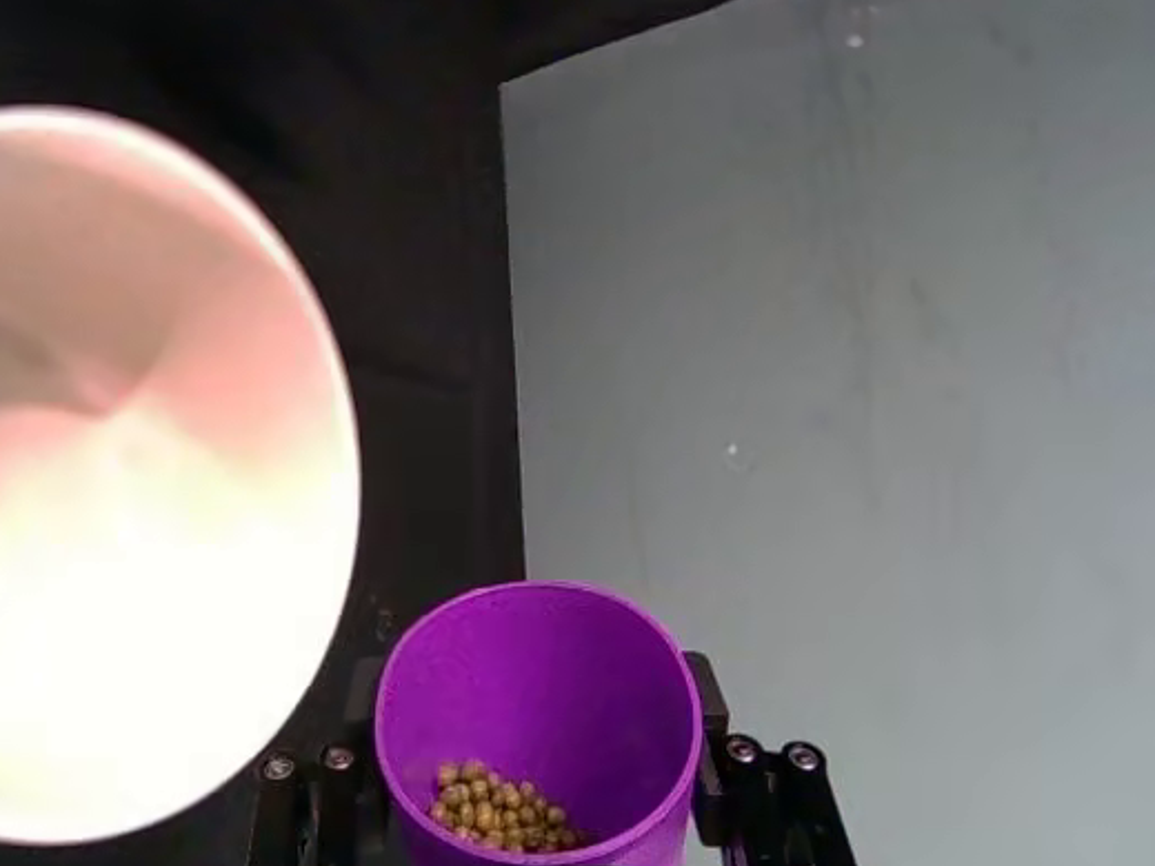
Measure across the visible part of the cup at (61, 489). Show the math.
Actual span ≈ 12.9 cm
Edge pixels: (61, 109), (61, 842)
Apparent span = 842 - 109 = 733 px
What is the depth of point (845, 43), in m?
0.722
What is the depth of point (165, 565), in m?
0.228
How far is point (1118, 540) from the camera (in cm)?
56.9
